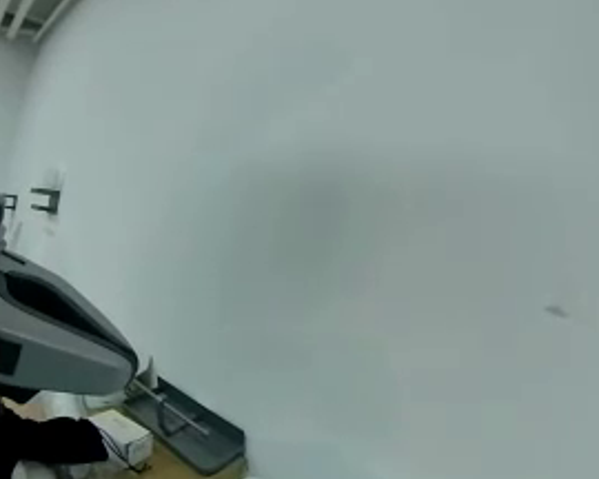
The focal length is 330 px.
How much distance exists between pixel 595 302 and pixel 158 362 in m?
0.816

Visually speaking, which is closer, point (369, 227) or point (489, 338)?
point (489, 338)

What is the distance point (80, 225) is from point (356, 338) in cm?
109.4

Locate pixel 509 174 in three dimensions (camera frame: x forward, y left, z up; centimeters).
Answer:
(37.3, -24.6, 9.3)

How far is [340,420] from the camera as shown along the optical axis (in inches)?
16.81

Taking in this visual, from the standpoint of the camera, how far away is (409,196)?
442mm

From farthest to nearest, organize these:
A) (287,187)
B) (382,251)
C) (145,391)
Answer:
(145,391) → (287,187) → (382,251)

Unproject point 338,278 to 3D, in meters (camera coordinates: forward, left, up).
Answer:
(0.478, -0.055, -0.054)

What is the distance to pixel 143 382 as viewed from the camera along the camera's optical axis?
2.230 feet

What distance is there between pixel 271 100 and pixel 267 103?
10 millimetres

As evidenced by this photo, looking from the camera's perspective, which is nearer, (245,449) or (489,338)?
(489,338)

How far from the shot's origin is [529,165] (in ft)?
1.186

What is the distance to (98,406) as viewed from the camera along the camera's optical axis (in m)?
0.576

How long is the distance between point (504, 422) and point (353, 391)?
0.208 metres

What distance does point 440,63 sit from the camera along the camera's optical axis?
1.505ft

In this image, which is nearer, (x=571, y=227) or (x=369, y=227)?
(x=571, y=227)

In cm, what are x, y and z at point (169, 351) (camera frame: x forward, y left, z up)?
(69.5, 29.3, -23.0)

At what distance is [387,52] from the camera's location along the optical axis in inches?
20.25

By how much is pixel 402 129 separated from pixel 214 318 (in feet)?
1.480

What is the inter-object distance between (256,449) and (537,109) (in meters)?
0.672

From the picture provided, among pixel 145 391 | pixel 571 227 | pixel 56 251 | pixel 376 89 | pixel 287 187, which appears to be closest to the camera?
pixel 571 227

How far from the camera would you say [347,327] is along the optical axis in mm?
454

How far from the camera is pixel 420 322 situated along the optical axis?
1.293ft
